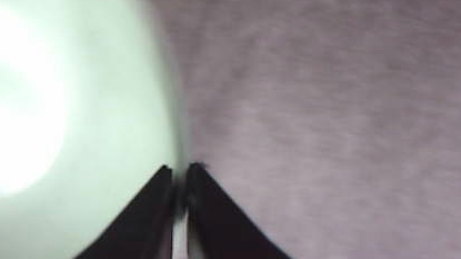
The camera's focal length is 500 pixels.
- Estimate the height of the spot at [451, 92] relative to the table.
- Its height is 0.0 cm.
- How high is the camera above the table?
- It's 17.1 cm up.
